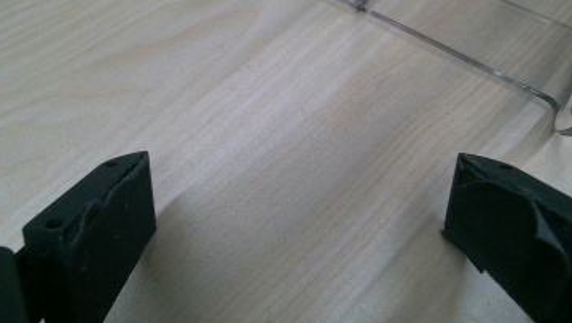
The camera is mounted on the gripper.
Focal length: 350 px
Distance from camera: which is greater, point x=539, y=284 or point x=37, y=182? point x=37, y=182
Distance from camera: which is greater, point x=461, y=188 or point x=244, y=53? point x=244, y=53
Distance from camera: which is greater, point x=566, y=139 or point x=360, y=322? point x=566, y=139
